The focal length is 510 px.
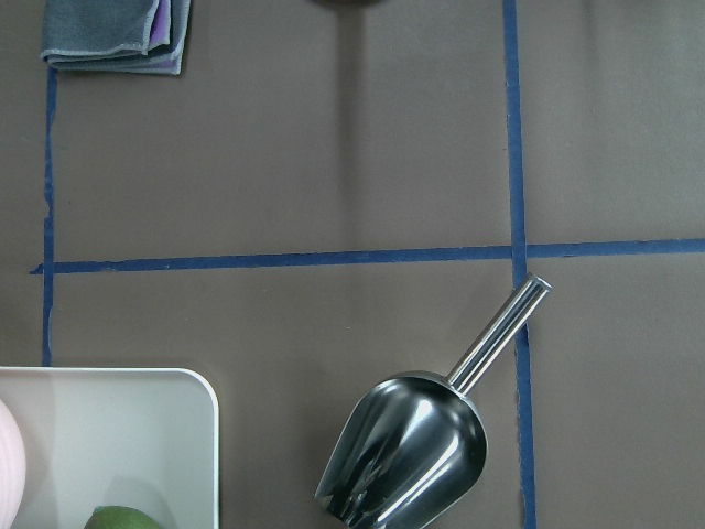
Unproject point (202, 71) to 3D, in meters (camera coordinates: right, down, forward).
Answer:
(-0.132, -0.166, 0.441)

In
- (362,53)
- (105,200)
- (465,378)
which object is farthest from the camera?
(105,200)

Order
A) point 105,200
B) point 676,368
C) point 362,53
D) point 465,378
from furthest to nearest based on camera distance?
point 105,200, point 362,53, point 676,368, point 465,378

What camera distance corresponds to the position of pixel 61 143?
45.9 cm

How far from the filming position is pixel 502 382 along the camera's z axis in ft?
1.281

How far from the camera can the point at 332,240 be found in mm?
416

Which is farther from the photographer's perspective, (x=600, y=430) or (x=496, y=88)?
(x=496, y=88)

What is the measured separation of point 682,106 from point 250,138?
338mm

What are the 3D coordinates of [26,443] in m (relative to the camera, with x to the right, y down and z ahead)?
(-0.287, 0.159, 0.445)

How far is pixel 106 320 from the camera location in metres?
0.443

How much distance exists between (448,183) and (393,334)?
128mm

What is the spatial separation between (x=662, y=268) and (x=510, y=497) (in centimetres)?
20.6

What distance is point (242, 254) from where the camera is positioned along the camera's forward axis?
0.428 metres

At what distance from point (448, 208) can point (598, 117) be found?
132 mm

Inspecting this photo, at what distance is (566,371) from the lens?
0.384 metres

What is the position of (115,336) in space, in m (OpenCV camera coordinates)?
(-0.207, 0.064, 0.441)

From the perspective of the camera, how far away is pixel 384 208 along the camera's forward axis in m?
0.411

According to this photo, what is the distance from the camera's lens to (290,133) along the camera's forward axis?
426 millimetres

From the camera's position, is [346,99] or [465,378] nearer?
[465,378]

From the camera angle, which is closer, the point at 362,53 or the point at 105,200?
the point at 362,53

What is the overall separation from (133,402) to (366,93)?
0.325 metres

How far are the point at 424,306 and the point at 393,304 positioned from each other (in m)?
0.024

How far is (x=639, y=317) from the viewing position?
0.378m
